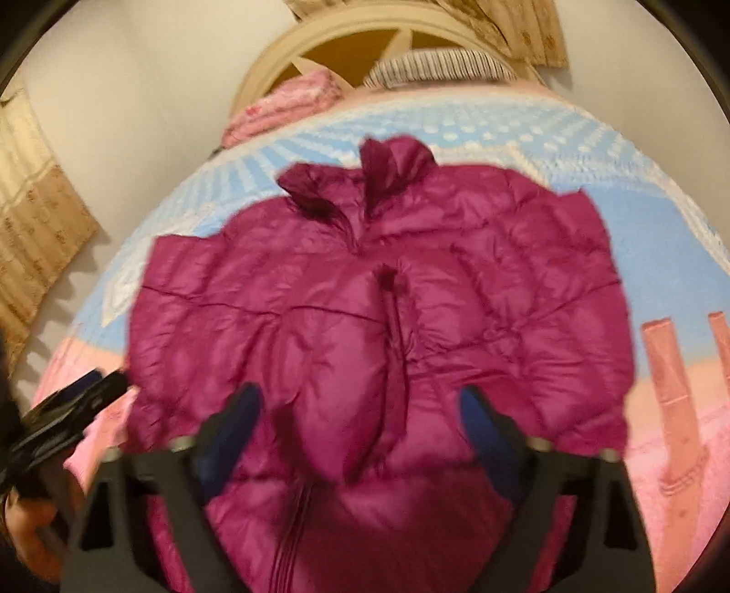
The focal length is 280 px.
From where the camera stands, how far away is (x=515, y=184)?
0.717 ft

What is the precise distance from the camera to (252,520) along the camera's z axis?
0.118 m

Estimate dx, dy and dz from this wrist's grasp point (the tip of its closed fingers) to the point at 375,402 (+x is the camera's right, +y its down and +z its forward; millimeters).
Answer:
(8, 9, 6)

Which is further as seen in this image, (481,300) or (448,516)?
(481,300)

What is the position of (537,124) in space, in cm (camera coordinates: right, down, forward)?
(37.4, -38.9, 39.0)

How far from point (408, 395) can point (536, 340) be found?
0.270 ft

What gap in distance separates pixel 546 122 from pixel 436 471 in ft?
2.178

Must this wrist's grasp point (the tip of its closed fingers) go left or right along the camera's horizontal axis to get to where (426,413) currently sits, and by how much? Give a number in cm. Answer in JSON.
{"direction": "right", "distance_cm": 3.5}

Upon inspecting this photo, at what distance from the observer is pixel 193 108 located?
1.299 meters

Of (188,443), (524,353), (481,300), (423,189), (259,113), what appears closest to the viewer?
(188,443)

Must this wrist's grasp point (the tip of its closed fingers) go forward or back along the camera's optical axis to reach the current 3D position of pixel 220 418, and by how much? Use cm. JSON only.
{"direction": "back", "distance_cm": 4.8}

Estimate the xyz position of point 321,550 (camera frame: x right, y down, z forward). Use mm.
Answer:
(-19, 124, 104)

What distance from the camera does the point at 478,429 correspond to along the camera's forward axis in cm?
8.7

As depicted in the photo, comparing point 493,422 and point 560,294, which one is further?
point 560,294

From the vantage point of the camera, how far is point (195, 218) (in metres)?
0.518

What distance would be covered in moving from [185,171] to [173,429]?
2211 mm

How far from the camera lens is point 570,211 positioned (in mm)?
163

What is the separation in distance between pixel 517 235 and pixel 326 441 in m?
0.185

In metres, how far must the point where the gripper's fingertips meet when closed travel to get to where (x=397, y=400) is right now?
0.026

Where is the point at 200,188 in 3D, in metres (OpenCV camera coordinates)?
(-0.482, -0.378, 0.703)

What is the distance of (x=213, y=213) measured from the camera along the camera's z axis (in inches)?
19.17

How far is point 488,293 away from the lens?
0.537ft

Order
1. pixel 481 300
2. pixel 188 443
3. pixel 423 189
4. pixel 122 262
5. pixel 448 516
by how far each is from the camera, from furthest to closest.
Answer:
pixel 122 262, pixel 423 189, pixel 481 300, pixel 448 516, pixel 188 443

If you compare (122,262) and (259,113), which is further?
(259,113)

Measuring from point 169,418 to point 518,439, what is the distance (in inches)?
9.06

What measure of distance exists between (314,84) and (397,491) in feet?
4.850

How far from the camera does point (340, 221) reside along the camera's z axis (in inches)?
10.58
